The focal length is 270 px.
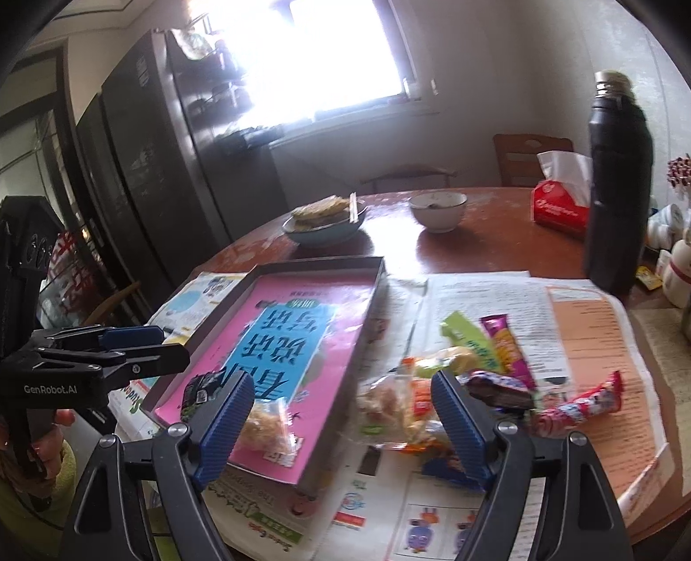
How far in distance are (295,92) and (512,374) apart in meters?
1.599

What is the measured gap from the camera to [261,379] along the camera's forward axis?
0.265 metres

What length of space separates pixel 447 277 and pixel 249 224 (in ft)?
3.375

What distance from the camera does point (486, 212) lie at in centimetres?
52.8

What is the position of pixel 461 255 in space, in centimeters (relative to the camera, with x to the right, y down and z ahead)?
(18.2, -4.1, 40.1)

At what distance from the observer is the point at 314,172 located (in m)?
1.394

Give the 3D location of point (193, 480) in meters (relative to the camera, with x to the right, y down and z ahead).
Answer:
(-0.043, 0.055, 0.051)

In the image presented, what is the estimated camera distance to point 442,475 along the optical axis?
14.5cm

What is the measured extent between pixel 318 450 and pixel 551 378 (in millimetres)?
212

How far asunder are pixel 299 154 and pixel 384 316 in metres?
1.295

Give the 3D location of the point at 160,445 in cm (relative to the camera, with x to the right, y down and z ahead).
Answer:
(-5.7, 4.9, 5.7)

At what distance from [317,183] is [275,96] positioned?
60.6 cm

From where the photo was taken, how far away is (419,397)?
0.191 m

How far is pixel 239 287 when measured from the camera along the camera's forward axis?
406mm

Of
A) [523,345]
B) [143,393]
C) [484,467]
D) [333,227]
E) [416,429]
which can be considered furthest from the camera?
[333,227]

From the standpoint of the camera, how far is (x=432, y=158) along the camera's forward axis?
3.963 feet

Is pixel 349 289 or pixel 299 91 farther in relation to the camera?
pixel 299 91

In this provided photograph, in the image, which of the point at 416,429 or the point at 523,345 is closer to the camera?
the point at 416,429

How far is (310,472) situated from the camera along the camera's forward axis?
0.155m

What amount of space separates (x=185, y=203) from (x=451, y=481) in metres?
1.132

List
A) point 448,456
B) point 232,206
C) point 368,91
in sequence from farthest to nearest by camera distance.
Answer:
point 368,91 > point 232,206 > point 448,456

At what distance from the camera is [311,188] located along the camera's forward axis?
144.1 cm

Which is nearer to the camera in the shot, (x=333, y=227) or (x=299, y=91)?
(x=333, y=227)
